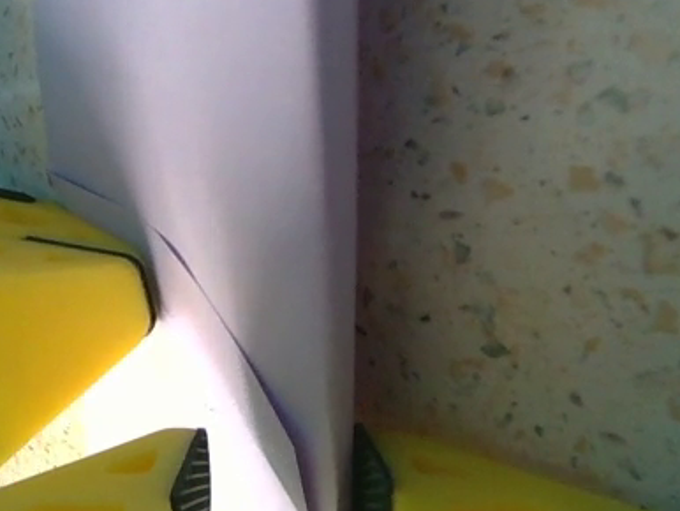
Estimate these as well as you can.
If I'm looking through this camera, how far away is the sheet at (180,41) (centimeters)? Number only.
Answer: 9.4
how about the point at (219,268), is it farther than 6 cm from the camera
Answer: Yes
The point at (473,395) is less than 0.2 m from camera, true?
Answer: Yes
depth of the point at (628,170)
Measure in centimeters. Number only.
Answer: 6.5
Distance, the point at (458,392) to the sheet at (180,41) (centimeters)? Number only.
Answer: 6.0
